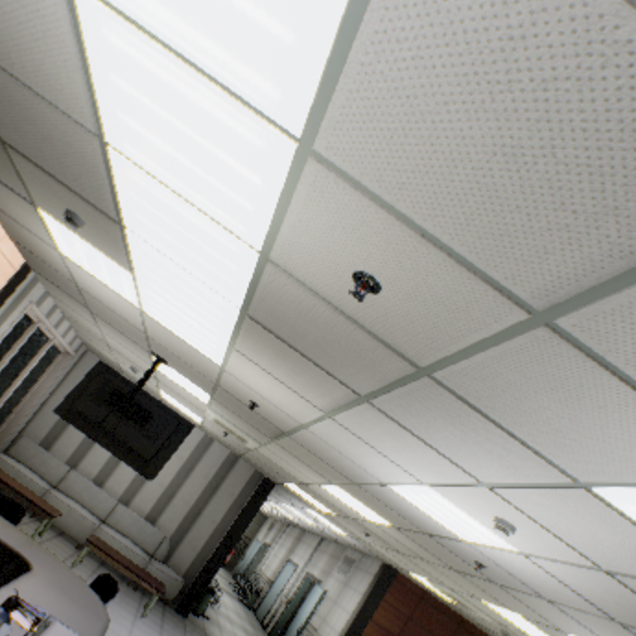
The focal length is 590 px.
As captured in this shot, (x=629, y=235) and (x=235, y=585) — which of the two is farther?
(x=235, y=585)

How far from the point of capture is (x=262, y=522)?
29.2 m

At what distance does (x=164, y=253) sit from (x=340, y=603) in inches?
468

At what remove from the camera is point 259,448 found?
928 cm

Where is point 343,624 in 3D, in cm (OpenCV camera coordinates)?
(54, 669, 1232)

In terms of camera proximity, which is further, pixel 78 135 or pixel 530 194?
pixel 78 135

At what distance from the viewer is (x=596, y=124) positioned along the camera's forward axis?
4.66ft

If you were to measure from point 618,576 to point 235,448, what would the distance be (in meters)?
8.42

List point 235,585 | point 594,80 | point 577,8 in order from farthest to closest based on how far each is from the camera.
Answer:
point 235,585 → point 594,80 → point 577,8

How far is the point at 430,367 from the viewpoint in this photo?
2999mm

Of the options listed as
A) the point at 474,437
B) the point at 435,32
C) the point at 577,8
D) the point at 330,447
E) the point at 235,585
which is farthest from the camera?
the point at 235,585

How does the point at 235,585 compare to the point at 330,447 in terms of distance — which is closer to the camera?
the point at 330,447

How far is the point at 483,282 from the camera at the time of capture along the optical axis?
214 centimetres

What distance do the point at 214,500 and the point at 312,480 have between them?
4175 millimetres

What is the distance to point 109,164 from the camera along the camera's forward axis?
3.23 metres

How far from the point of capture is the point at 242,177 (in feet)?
8.18

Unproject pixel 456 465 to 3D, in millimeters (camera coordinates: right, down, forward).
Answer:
(922, 1020, 4034)

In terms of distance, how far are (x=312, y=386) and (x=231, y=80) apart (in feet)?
9.13

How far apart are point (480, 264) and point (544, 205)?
1.30 feet

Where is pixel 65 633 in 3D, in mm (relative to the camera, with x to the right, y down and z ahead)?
(-1283, 1602, 2733)

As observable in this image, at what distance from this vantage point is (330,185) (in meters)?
2.18

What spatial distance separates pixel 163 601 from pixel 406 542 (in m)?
5.84

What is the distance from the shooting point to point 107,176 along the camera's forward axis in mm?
3353
